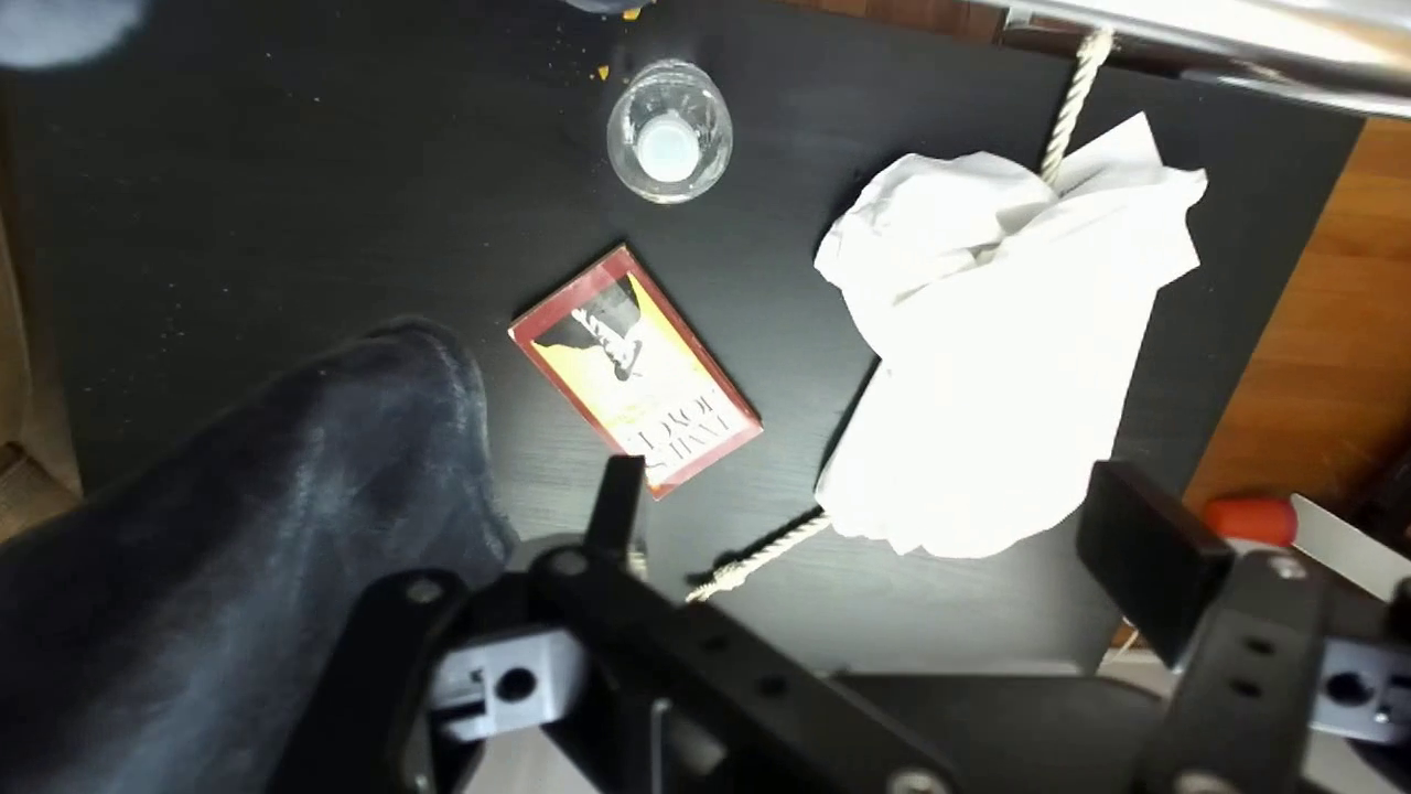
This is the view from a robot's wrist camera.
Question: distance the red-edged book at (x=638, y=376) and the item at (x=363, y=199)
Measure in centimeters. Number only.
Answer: 23.6

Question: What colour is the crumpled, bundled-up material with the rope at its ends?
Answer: White

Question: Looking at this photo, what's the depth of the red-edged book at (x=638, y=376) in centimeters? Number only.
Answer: 63.7

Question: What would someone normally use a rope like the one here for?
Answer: A rope is normally used for tying, hanging or pulling things.

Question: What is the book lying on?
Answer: A dark, flat surface

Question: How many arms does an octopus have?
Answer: An octopus has eight arms.

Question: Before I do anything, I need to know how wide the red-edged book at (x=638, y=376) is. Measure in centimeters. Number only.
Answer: 11.3

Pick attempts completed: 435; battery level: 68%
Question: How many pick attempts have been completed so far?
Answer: 435 pick attempts

